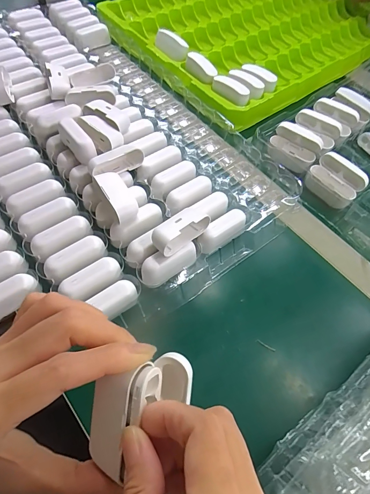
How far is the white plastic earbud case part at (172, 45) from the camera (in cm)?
50.5
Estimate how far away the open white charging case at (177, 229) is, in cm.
31.5
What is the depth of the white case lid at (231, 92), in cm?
46.0
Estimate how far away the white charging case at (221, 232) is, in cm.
34.0
